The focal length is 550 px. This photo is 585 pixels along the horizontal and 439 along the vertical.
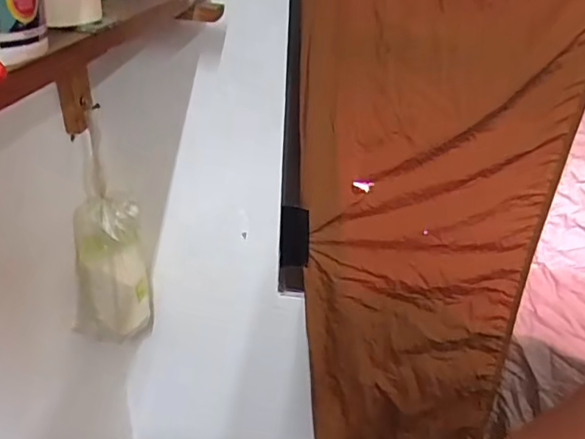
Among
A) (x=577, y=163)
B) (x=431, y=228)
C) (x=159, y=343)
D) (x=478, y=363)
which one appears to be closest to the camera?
(x=577, y=163)

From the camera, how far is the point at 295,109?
0.775 m

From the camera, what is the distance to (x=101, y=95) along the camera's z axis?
0.747 m

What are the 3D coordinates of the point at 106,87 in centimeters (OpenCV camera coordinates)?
(-24.9, -17.7, 73.8)

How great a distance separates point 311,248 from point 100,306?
34.2 cm

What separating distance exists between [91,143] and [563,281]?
0.718 meters

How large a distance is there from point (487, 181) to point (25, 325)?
0.753m

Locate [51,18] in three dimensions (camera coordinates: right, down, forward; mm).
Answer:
(-188, -157, 432)

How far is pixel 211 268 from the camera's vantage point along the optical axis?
0.946 metres

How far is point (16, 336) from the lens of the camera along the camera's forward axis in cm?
90.1

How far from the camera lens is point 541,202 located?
0.767 m

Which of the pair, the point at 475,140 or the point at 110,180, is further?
the point at 110,180

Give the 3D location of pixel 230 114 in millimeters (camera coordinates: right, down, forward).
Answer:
(-88, -149, 783)

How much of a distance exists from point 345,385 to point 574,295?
40.6 centimetres

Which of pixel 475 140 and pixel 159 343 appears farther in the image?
pixel 159 343

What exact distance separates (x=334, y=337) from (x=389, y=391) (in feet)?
0.464

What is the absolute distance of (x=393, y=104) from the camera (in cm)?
76.7

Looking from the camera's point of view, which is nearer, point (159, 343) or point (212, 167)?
point (212, 167)

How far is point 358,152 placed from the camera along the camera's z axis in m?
0.799

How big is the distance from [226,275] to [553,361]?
55.2 cm

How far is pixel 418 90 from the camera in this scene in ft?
2.455

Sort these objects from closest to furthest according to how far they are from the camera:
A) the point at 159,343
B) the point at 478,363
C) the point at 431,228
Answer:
the point at 431,228
the point at 478,363
the point at 159,343

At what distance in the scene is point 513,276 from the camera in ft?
2.741
